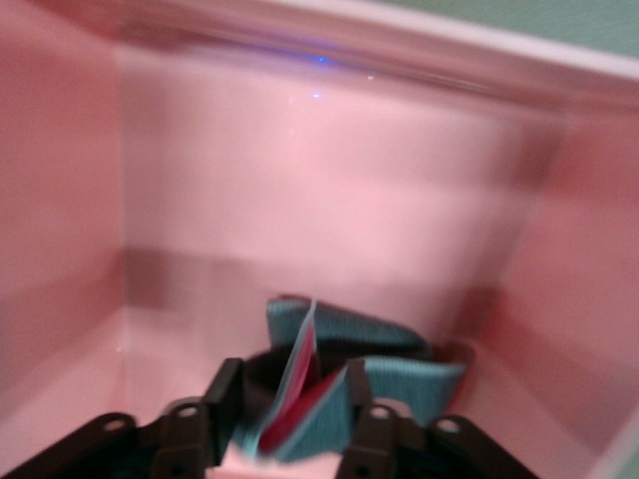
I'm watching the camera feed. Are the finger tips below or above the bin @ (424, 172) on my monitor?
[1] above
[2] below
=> [2]
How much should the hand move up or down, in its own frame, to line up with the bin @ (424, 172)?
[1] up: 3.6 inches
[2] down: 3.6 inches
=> [1]
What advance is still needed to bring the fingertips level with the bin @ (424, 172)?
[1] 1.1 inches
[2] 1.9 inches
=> [2]
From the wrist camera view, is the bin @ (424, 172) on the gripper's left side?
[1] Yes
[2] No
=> [2]
